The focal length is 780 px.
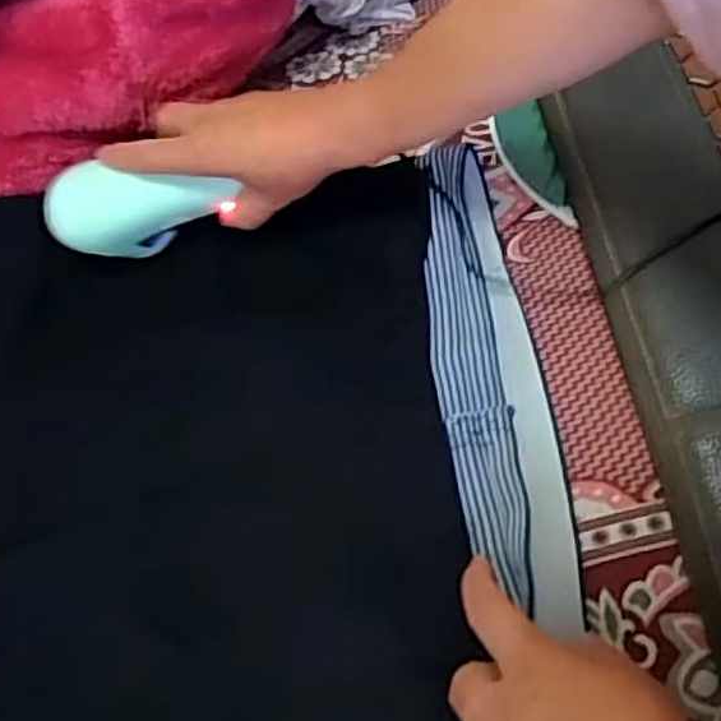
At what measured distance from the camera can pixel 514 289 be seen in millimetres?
518

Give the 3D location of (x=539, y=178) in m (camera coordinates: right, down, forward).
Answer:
(0.133, -0.135, 0.563)

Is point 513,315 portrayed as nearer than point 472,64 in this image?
No

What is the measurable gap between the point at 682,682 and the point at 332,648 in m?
0.18

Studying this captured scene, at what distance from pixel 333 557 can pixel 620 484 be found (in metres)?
0.16

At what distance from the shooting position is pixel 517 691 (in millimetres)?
400

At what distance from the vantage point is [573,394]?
49.5 cm

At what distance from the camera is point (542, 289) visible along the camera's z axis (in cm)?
52.7

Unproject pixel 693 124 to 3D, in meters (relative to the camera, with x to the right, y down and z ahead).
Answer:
(0.249, -0.173, 0.530)

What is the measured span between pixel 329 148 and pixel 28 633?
28.6 cm

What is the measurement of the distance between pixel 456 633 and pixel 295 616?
0.08 meters

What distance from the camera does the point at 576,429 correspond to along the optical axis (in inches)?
19.16

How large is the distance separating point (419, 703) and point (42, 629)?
0.639 ft

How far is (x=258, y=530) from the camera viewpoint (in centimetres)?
48.3

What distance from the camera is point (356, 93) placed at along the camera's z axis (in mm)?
444

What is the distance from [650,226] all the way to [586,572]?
21.9cm

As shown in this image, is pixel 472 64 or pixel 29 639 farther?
pixel 29 639

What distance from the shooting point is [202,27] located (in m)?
0.56

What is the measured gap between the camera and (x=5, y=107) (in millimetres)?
565

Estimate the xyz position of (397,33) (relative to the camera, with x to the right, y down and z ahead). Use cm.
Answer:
(2.9, -28.9, 66.1)
